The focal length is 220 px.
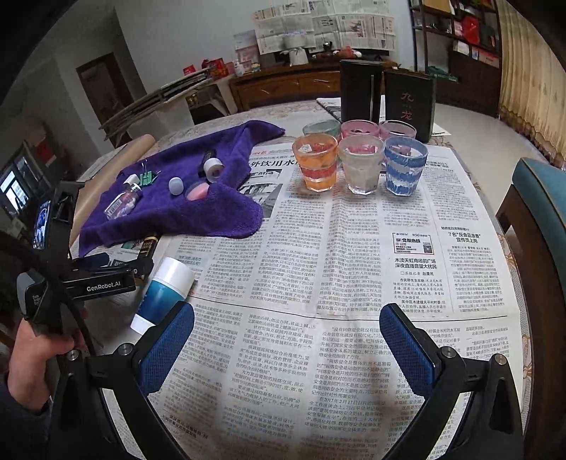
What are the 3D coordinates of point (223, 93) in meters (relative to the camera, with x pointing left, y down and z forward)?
(0.615, -1.427, 1.689)

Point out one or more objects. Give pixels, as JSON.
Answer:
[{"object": "teal chair", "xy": [541, 219]}]

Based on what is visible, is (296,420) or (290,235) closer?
(296,420)

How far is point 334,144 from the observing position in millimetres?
208

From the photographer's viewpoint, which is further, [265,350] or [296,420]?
[265,350]

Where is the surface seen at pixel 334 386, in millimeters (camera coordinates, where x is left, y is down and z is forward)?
(-31, 95, 119)

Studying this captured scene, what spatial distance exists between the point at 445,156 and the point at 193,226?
0.361 metres

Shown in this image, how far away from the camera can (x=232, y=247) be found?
214 mm

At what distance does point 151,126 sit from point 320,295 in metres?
1.769

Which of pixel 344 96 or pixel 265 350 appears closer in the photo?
pixel 265 350

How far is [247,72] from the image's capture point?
1.676 metres

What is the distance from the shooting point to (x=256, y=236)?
215 mm

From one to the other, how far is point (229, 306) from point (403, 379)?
5.75 inches

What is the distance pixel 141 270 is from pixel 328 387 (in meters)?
0.207

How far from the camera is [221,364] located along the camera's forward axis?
0.142 m

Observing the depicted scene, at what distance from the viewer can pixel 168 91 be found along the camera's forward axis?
1.020 metres

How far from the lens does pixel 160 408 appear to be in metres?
0.119

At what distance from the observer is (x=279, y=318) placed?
0.159 metres
